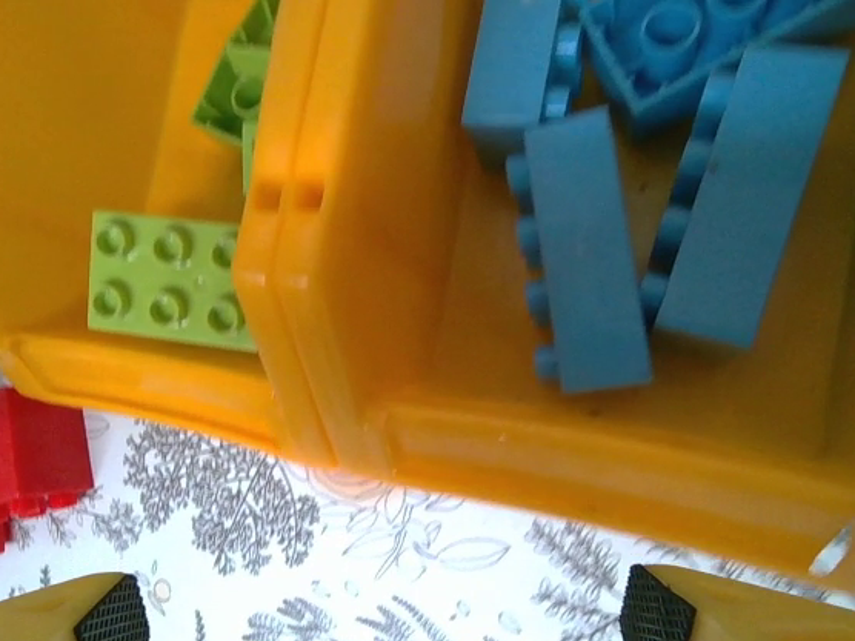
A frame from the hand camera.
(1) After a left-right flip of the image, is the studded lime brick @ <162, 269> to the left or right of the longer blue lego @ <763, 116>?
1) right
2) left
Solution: 1
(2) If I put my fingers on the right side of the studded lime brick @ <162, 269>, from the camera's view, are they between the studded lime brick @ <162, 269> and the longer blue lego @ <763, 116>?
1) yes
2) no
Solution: 1
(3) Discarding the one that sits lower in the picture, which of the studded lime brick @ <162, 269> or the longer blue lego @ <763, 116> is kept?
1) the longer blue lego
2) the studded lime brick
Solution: 1
